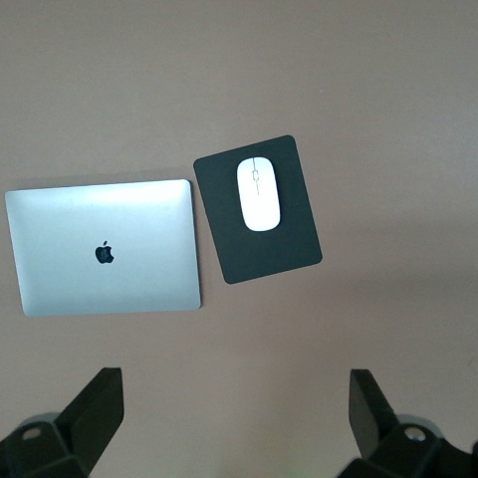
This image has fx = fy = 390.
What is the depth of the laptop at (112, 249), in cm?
65.4
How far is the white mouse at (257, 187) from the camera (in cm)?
59.6
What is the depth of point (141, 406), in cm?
67.4
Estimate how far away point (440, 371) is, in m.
0.647
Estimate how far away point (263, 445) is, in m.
0.677
